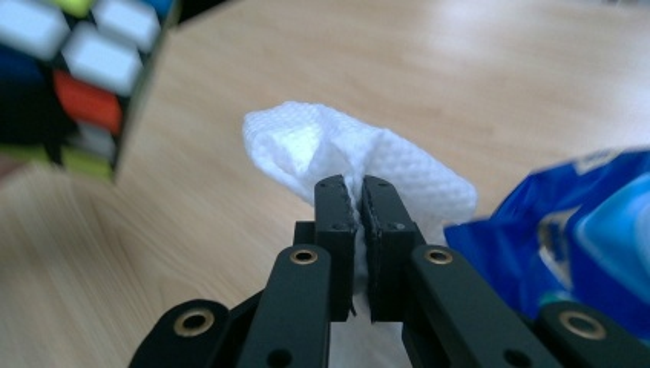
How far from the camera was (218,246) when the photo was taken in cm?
20.9

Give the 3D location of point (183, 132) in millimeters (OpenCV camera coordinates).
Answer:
(-124, -45, 293)

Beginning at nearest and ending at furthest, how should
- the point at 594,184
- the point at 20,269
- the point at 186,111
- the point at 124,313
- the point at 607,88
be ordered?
the point at 594,184
the point at 124,313
the point at 20,269
the point at 607,88
the point at 186,111

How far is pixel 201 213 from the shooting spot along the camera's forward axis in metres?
0.23

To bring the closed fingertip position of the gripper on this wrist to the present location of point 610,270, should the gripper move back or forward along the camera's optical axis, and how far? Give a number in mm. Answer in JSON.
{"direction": "forward", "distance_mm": 19}

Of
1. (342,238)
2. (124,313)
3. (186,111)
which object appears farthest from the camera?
(186,111)

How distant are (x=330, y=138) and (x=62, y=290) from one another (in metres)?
0.21

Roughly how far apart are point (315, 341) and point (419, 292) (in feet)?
0.08

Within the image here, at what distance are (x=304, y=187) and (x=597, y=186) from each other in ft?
0.47

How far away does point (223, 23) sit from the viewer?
43.9 centimetres

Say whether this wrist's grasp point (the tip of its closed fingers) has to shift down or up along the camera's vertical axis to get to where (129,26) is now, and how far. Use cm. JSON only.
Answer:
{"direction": "up", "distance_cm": 5.2}

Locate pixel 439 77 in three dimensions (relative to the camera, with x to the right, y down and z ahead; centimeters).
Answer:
(10.2, -9.4, 29.4)

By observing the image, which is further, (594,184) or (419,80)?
(419,80)

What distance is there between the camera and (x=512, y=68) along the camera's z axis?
0.29 m

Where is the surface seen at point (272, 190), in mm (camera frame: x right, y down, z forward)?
(-36, 5, 233)

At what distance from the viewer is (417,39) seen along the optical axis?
34.3 cm

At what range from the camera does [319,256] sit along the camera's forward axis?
0.07 metres

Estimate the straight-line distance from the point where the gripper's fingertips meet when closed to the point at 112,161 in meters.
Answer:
0.08

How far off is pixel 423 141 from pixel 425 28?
179mm

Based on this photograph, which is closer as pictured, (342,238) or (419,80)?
(342,238)

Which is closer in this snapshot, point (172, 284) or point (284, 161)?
point (284, 161)

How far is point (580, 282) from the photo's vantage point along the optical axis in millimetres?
141

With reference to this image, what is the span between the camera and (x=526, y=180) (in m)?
0.16

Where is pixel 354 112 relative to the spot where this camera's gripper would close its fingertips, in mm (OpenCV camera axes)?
(17, -66, 165)

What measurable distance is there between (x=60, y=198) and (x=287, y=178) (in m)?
0.25

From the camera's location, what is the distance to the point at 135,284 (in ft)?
0.65

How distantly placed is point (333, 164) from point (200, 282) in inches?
5.33
